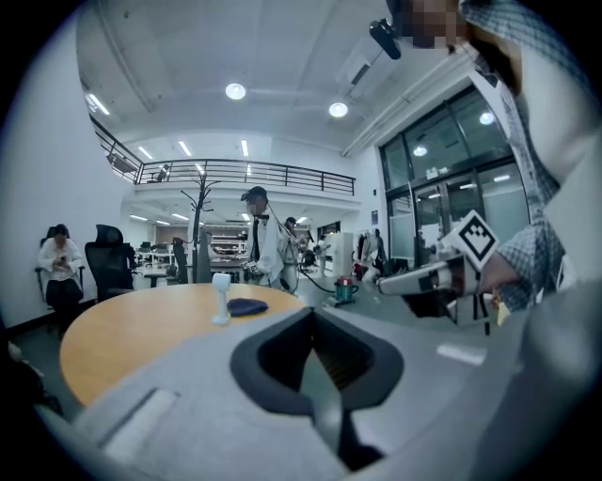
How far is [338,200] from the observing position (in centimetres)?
429.4

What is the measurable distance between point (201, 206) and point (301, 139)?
4.416 meters

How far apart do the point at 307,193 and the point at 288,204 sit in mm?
613

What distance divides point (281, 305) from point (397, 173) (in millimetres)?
4626

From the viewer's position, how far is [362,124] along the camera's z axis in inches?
142.99

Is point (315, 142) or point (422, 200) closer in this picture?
point (422, 200)

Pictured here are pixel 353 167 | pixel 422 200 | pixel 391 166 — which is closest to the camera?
pixel 422 200

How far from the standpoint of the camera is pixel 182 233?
4.820m

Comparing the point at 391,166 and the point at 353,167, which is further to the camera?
the point at 353,167

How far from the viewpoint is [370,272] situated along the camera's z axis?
3618mm

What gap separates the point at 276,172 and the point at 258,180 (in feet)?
1.950

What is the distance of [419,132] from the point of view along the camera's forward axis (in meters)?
2.557

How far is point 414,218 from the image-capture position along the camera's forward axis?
2.933m

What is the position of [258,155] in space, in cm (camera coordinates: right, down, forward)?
(-176.7, -319.8, 479.4)

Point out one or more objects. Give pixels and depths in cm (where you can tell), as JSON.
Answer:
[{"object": "cloth", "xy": [246, 307], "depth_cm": 47.0}, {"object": "table", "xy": [155, 324]}, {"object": "fan", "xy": [221, 298], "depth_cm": 39.9}]

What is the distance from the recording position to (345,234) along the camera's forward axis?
4894mm

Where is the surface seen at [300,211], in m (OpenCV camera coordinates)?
(-0.136, -0.930, 4.758)

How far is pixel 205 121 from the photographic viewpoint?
9.843ft
